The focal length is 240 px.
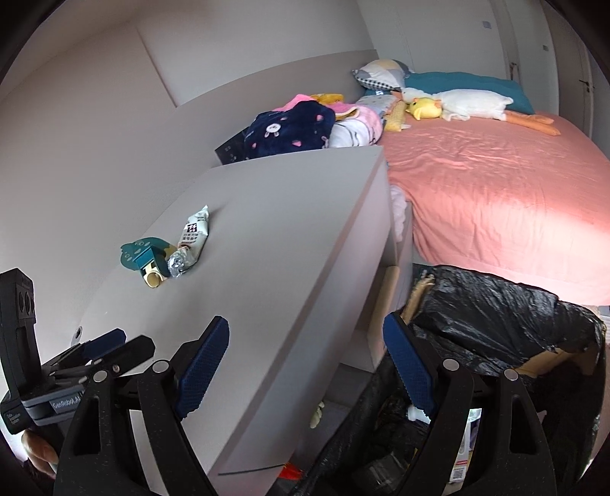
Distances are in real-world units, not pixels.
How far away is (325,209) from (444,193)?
58.5cm

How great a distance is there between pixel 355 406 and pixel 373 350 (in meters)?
0.39

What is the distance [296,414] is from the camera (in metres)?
0.23

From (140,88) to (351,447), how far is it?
802 millimetres

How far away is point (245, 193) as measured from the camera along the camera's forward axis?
15.36 inches

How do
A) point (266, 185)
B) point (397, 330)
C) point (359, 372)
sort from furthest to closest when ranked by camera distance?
point (359, 372), point (266, 185), point (397, 330)

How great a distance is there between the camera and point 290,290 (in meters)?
0.22

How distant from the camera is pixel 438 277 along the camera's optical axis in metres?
0.26

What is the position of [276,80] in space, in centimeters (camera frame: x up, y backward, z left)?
(71.5, -74.6, 11.8)

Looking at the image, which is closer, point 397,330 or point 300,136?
point 397,330

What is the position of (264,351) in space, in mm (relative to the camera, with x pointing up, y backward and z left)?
(-78, -181, 34)

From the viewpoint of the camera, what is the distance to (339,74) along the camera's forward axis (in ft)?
3.79

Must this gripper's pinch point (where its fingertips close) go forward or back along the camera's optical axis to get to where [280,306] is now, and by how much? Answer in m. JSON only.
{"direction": "forward", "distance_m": 0.079}

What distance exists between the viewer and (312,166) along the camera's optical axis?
375mm

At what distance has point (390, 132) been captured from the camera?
102.3 cm

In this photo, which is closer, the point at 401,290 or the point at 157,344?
the point at 157,344

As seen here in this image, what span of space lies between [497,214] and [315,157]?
625 mm

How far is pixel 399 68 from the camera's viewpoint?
4.259 feet

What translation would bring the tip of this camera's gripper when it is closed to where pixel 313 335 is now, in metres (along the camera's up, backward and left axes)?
(-0.043, -0.097, -0.008)

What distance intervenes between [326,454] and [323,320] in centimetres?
14.5

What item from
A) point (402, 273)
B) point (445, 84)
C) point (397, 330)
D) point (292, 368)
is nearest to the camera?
point (397, 330)

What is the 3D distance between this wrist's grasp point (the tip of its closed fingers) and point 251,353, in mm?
85

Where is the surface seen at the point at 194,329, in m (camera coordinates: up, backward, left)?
(-0.077, -0.222, 0.118)

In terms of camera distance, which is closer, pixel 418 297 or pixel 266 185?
pixel 418 297

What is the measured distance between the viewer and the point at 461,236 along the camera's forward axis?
0.68 m

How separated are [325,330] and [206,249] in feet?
0.65

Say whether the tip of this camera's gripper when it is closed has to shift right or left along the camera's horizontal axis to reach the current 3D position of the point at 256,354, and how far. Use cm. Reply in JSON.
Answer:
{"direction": "left", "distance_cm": 4.2}
